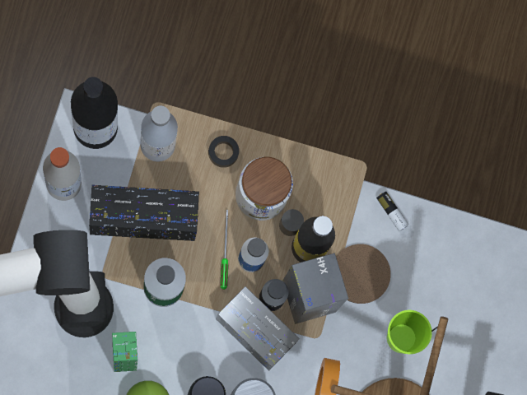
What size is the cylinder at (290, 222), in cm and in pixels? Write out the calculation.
Physical size ~ 4.5 cm
Opposite edges: (284, 233), (298, 210)
Apparent size = sqrt((298 - 284)**2 + (233 - 210)**2) = 27 px
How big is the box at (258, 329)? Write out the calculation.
Physical size ~ 12.2 cm
Opposite edges: (230, 302), (283, 354)
Apparent size = sqrt((283 - 230)**2 + (354 - 302)**2) = 74 px
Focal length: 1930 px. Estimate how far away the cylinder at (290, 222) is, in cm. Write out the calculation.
Depth = focal length * physical size / apparent size = 1930 * 4.5 / 27 = 321.7 cm
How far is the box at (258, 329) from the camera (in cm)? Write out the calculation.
Depth = focal length * physical size / apparent size = 1930 * 12.2 / 74 = 318.2 cm
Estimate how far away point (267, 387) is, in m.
3.136
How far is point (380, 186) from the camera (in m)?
3.322
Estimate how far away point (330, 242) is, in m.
3.143
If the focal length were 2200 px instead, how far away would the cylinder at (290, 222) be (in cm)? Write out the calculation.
Depth = focal length * physical size / apparent size = 2200 * 4.5 / 27 = 366.7 cm
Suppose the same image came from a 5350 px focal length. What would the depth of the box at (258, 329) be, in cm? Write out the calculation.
Depth = focal length * physical size / apparent size = 5350 * 12.2 / 74 = 882.0 cm
